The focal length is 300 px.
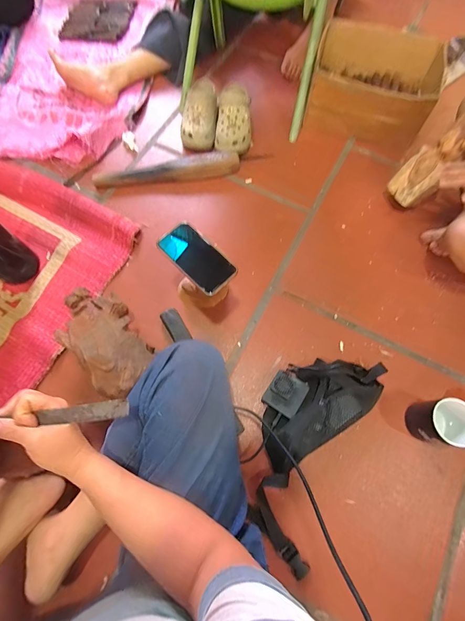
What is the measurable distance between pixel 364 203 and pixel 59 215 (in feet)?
2.627

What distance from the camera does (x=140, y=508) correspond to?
1.140 feet

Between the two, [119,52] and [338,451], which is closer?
[338,451]

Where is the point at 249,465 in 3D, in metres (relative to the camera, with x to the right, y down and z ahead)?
(0.033, 0.303, 0.585)

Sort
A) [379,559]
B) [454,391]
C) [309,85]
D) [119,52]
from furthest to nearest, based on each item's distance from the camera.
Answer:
1. [119,52]
2. [309,85]
3. [454,391]
4. [379,559]

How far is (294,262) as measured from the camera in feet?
2.415

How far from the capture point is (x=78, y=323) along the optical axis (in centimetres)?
60.7

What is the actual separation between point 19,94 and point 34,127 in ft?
0.440

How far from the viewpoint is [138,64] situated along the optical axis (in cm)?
88.9

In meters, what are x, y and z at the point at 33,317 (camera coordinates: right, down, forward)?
(-0.459, 0.016, 0.691)

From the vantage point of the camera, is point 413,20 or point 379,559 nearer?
point 379,559

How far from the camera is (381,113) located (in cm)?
78.4

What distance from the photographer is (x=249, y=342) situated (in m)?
0.679

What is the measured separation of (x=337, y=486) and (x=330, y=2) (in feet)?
3.895

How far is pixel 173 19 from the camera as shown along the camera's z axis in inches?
34.52

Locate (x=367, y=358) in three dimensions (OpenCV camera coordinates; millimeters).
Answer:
(298, 105, 660)

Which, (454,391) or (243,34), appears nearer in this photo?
(454,391)

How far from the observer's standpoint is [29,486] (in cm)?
47.2

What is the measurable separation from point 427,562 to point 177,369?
56.8 cm

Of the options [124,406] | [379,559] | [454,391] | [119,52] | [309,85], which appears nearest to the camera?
[124,406]

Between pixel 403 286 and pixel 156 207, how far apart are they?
0.647 m

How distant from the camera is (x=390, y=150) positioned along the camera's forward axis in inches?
32.70

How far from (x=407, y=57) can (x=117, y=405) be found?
113.1cm
